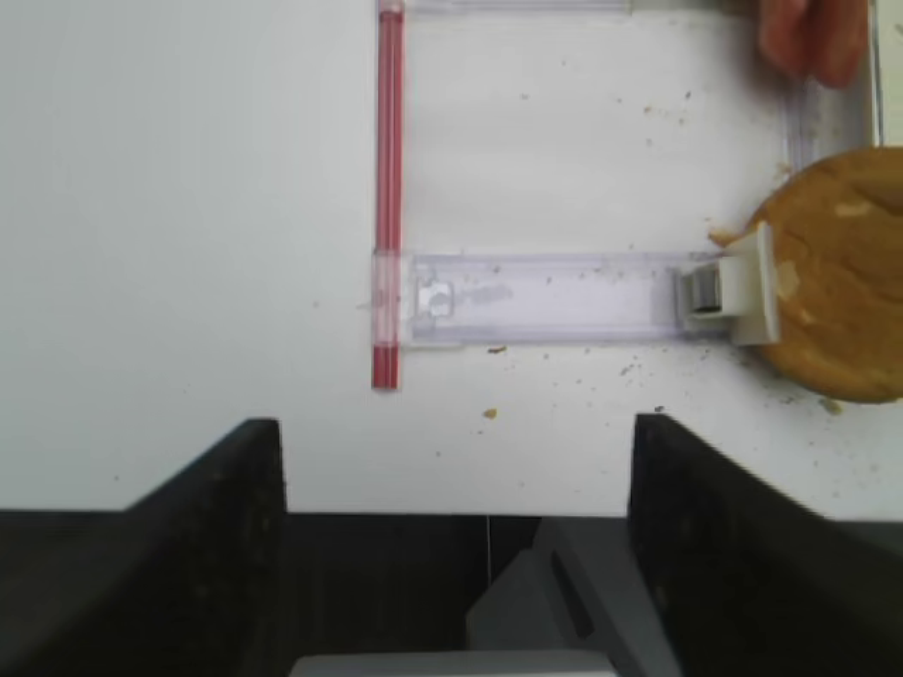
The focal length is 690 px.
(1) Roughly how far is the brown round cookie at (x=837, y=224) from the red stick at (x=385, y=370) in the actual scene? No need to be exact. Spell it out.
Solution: Seventeen centimetres.
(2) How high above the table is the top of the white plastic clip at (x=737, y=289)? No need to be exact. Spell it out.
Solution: Five centimetres.
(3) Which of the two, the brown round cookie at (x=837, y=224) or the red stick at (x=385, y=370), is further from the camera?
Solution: The red stick.
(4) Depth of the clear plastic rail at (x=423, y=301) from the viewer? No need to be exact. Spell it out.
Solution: Twenty-eight centimetres.
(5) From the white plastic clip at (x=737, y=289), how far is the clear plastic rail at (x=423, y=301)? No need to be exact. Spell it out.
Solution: Twelve centimetres.
